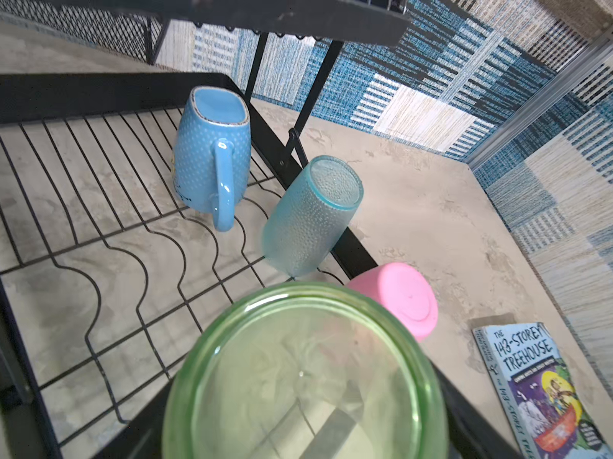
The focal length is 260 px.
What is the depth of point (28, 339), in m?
0.187
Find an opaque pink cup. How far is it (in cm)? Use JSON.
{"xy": [393, 282], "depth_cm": 21.0}
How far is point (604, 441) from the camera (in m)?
0.340
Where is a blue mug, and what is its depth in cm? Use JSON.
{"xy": [212, 150], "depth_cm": 22.9}
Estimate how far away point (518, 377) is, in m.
0.354
